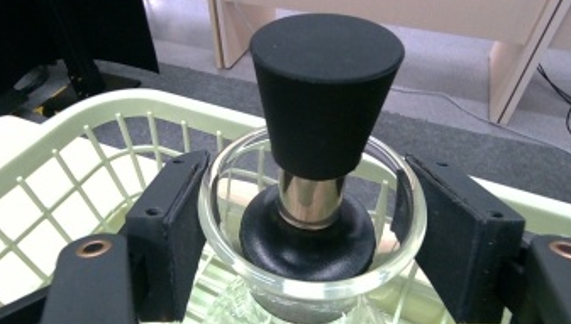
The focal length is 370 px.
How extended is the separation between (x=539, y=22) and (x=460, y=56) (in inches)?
25.48

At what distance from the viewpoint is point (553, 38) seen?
121.7 centimetres

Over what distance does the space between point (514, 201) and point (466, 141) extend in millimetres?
1331

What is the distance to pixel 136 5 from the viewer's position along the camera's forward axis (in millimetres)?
1232

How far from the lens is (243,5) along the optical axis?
160.7 cm

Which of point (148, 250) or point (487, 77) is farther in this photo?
point (487, 77)

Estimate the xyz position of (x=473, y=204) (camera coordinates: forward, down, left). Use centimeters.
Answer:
(7.6, 0.8, -3.8)

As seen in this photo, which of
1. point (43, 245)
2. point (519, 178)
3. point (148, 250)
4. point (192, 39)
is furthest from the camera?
point (192, 39)

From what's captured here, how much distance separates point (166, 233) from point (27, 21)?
5.425ft

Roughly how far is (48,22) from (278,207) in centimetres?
158.0

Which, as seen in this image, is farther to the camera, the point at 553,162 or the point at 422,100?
the point at 422,100

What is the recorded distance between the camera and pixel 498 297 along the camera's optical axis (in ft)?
0.250

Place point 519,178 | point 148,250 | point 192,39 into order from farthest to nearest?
1. point 192,39
2. point 519,178
3. point 148,250

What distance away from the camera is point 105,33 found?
4.500 ft

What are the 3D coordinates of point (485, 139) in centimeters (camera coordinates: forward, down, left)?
(140.6, -8.4, -74.8)

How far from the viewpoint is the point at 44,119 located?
4.637 feet

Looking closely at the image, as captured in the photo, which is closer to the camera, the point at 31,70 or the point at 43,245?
the point at 43,245

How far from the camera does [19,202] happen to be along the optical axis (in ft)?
1.262

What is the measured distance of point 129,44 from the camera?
137.5 cm

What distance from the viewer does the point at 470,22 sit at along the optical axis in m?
1.254

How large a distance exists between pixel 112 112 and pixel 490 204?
261mm

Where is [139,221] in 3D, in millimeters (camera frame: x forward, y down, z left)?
(69, 11, 28)
